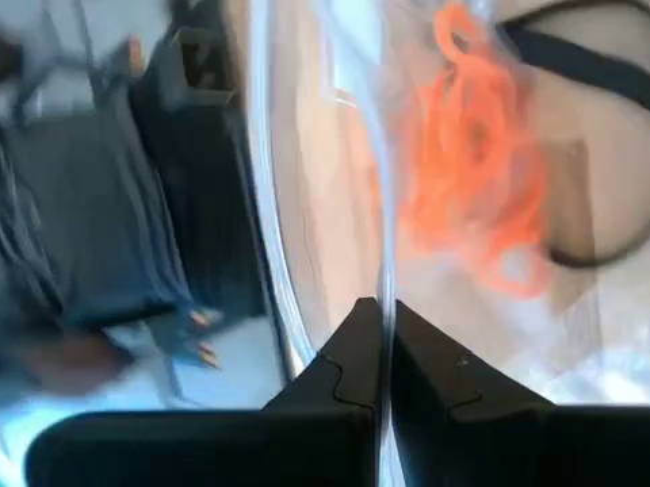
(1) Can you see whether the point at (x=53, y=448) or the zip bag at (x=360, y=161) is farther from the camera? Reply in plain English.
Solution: The zip bag at (x=360, y=161) is the farther one.
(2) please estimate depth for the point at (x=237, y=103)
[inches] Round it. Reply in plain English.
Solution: Depth: 13 inches.
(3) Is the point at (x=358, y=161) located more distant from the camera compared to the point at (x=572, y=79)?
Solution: yes
